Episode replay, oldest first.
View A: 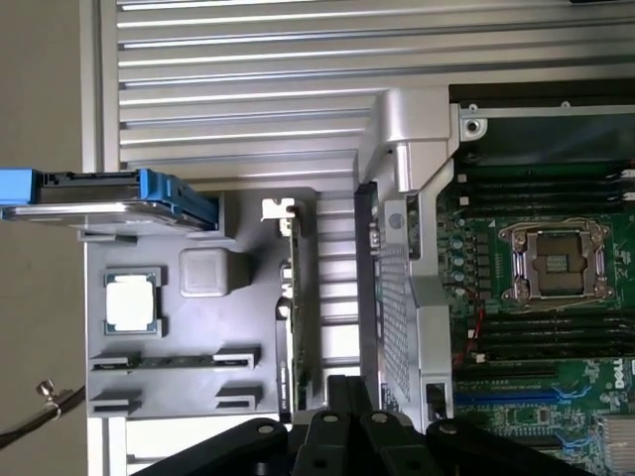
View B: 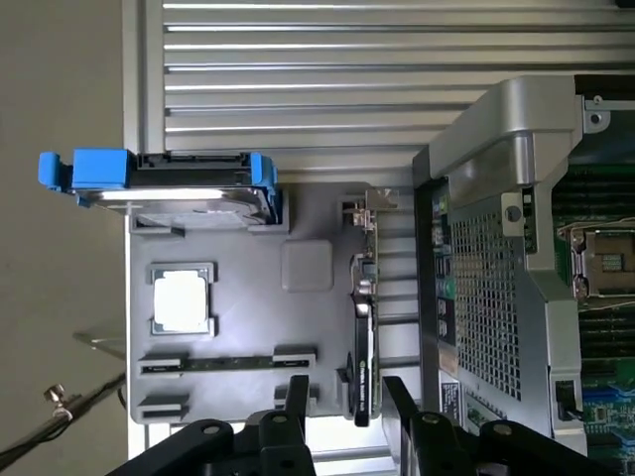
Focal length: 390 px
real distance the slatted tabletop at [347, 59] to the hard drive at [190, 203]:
24.0cm
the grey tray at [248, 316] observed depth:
34.4cm
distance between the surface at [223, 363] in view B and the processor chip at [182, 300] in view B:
6.4cm
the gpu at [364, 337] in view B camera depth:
27.1cm
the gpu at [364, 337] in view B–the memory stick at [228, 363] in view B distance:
12.6cm
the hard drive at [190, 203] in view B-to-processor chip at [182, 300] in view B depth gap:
10.9cm
